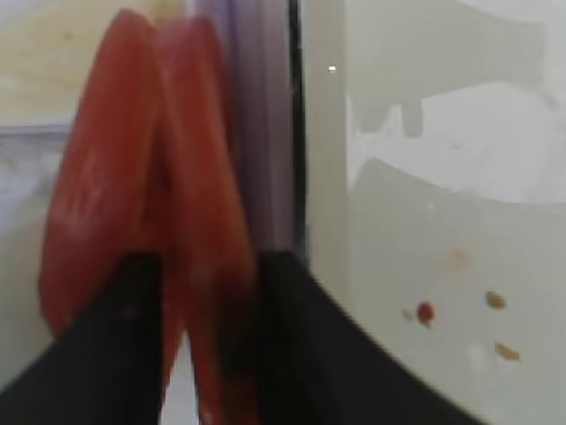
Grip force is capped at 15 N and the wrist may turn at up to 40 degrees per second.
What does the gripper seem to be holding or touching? Long, glossy red pieces
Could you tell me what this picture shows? A blurry close-up shows dark gripper fingers at the bottom by long, glossy red pieces, with a pale surface on the right dotted with small red and brown bits.
Depth estimate for the spot at column 172, row 321, please. In inches, please. Round it. 5in
Depth to the spot at column 407, row 52, please. In inches, please. Round it. 6in
Find the depth of the tomato slices at column 158, row 248. In inches, please. Round it. 5in
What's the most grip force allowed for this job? 15 N
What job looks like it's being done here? Picking up or moving red pieces
